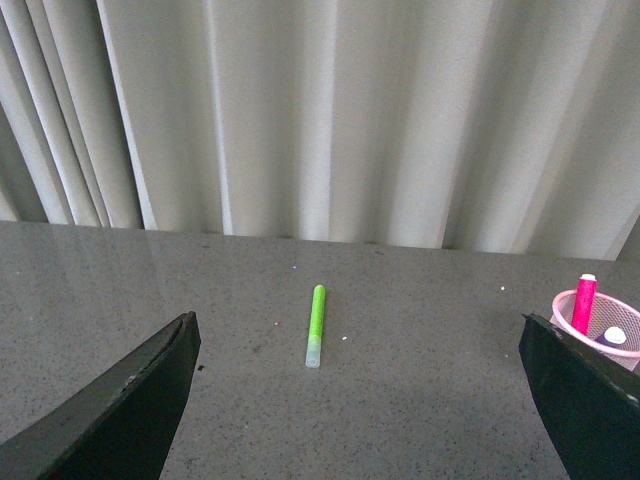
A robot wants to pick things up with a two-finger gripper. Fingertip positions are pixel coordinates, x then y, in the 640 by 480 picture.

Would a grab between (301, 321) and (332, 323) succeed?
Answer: Yes

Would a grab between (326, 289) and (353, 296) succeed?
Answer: No

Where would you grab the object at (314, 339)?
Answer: [[302, 323], [331, 326]]

